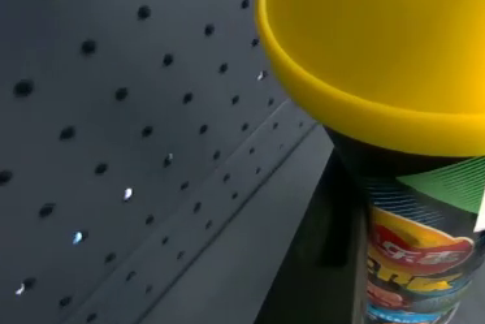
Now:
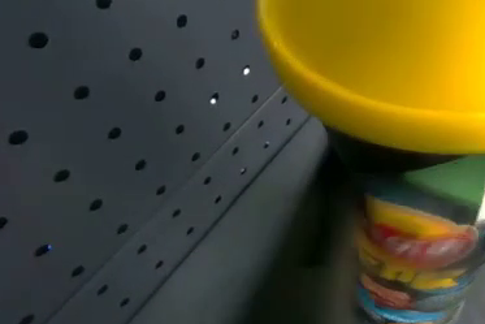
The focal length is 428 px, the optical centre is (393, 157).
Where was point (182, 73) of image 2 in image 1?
[207, 77]
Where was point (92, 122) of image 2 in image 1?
[128, 121]
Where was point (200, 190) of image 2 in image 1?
[220, 186]
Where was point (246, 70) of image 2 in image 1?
[260, 75]
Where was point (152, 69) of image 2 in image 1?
[181, 73]
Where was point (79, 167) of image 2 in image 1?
[115, 161]
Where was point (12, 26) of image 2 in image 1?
[67, 35]
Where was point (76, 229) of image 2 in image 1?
[109, 219]
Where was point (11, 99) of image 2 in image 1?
[62, 99]
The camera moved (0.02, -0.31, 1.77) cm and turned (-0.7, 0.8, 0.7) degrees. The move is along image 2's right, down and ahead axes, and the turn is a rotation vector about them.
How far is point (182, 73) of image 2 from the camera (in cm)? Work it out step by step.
In image 1: (207, 77)
Lens distortion: small
Without the rotation = (207, 77) rotated by (0.7, -0.8, -0.7) degrees = (198, 73)
Shift in x = 198 − 182 = 16 px
Pixels from centre = 198 − 393 = -195 px
Depth = (focal length × move right − pixels from centre × move ahead) ÷ shift = (428 × 0.02 − (-195) × 1.77) ÷ 16 = (8.56 − (-345.15)) ÷ 16 = 353.71 ÷ 16 = 22.1 cm
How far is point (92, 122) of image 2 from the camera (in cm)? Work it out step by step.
In image 1: (128, 121)
Lens distortion: small
Without the rotation = (128, 121) rotated by (0.7, -0.8, -0.7) degrees = (119, 119)
Shift in x = 119 − 92 = 27 px
Pixels from centre = 119 − 393 = -274 px
Depth = (focal length × move right − pixels from centre × move ahead) ÷ shift = (428 × 0.02 − (-274) × 1.77) ÷ 27 = (8.56 − (-484.98)) ÷ 27 = 493.54 ÷ 27 = 18.3 cm
